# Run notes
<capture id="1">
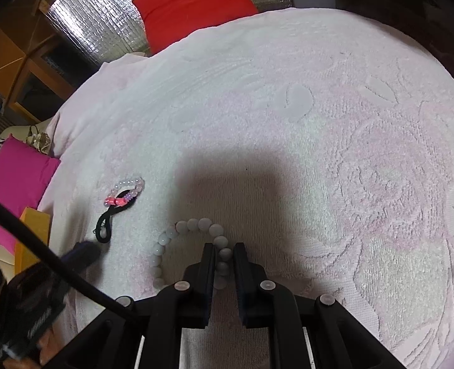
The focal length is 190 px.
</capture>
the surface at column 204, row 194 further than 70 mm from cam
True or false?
True

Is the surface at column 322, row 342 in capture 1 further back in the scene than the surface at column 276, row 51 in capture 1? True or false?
False

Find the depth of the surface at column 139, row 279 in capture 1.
138 mm

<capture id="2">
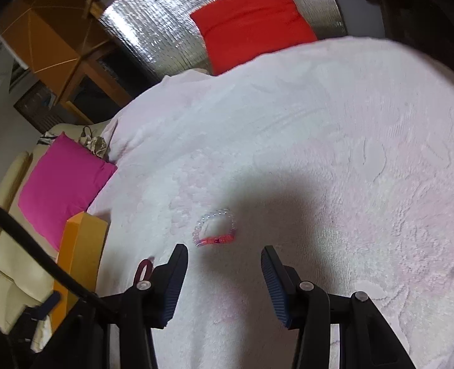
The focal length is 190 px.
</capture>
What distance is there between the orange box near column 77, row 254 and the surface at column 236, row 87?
487 mm

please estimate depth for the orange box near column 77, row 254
267 mm

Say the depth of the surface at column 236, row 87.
403 mm

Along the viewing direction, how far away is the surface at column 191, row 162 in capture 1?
171 mm

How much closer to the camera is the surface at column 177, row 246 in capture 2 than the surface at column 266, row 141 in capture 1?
38 mm

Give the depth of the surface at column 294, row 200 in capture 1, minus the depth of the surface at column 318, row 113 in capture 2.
-105 mm

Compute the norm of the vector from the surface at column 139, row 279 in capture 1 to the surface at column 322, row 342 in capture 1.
145 mm

